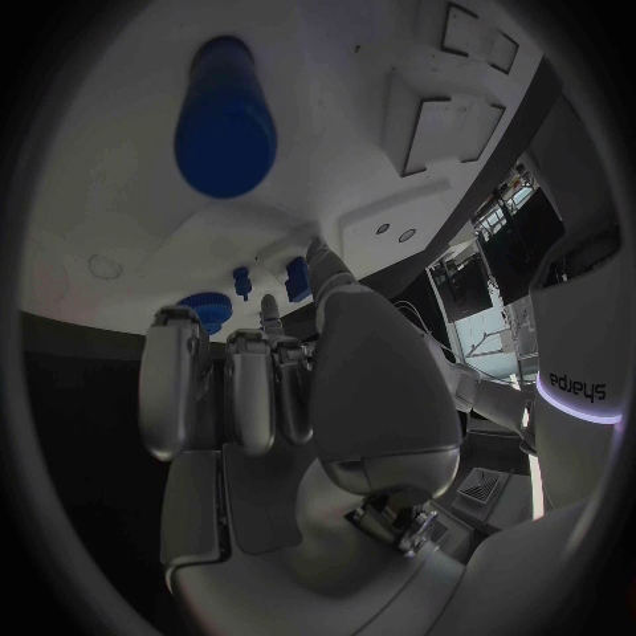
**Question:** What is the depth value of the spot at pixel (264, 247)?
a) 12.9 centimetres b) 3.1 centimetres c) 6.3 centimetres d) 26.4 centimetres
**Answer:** a) 12.9 centimetres

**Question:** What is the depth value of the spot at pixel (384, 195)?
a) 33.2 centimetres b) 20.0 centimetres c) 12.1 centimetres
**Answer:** c) 12.1 centimetres

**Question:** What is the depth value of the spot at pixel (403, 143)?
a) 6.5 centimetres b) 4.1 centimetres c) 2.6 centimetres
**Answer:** a) 6.5 centimetres

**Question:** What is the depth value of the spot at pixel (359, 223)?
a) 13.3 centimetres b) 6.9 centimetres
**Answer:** a) 13.3 centimetres

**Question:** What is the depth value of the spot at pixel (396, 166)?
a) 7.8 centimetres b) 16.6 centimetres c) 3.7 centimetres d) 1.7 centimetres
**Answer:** a) 7.8 centimetres

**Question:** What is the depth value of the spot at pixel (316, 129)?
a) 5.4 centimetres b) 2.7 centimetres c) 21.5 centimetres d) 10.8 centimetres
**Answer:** a) 5.4 centimetres

